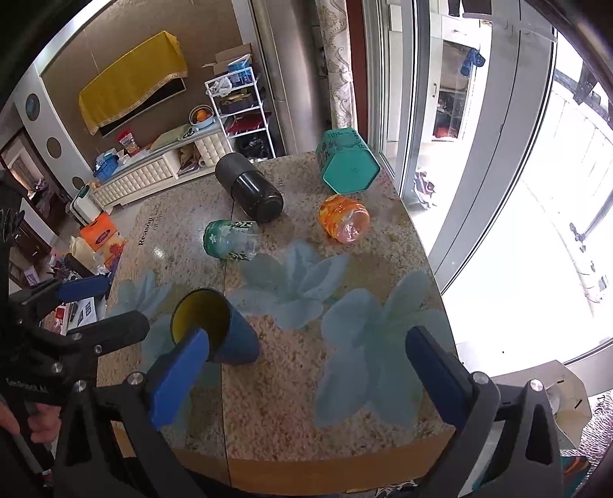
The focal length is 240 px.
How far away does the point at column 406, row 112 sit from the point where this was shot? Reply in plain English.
Looking through the camera, the point at column 406, row 112 is about 81.7 centimetres away.
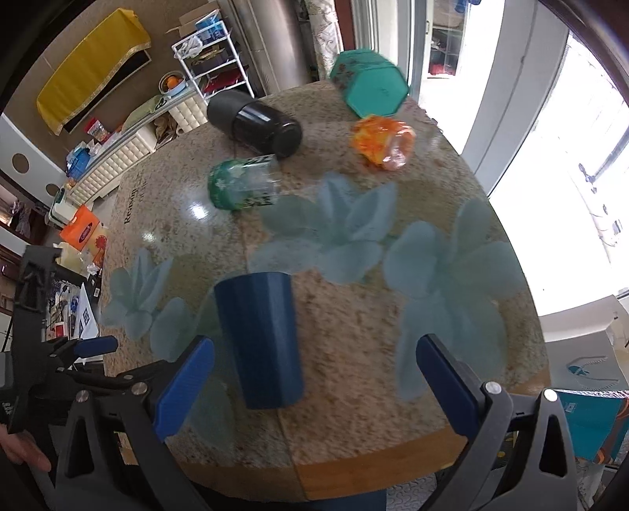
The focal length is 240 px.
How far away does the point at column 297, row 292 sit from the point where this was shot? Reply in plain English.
Looking through the camera, the point at column 297, row 292 is about 25.2 centimetres away.
